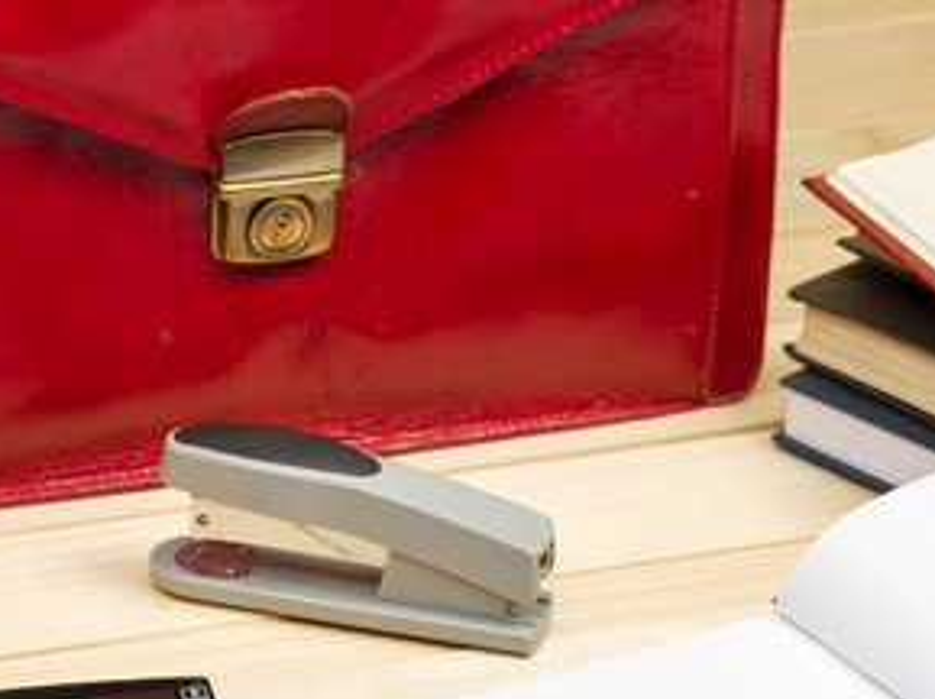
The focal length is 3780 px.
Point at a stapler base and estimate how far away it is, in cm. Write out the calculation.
Position in the image: (344, 600)
Edges: (150, 564), (545, 635)
Apparent size = √((545 − 150)² + (635 − 564)²) = 401 px
True size ≈ 13.8 cm
Distance from the camera = focal length × true size / apparent size = 3780 × 13.8 / 401 = 130.1 cm
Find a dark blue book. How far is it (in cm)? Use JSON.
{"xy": [865, 432], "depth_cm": 139.5}
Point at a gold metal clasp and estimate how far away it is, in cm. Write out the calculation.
Position in the image: (276, 195)
Edges: (221, 260), (331, 131)
Apparent size = √((331 − 221)² + (260 − 131)²) = 170 px
True size ≈ 6.1 cm
Distance from the camera = focal length × true size / apparent size = 3780 × 6.1 / 170 = 135.6 cm
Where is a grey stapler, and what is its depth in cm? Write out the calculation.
Position in the image: (351, 538)
Edges: (163, 480), (551, 600)
Apparent size = √((551 − 163)² + (600 − 480)²) = 406 px
True size ≈ 13.8 cm
Distance from the camera = focal length × true size / apparent size = 3780 × 13.8 / 406 = 128.5 cm
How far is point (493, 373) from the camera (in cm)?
142.9
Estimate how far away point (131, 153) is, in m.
1.34
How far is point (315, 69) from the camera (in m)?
1.35
